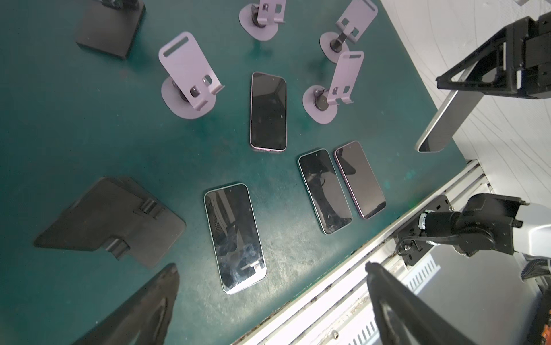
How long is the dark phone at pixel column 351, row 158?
14.7 centimetres
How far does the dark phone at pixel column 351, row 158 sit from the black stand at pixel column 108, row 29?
48.6 centimetres
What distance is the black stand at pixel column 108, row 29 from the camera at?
31.3 centimetres
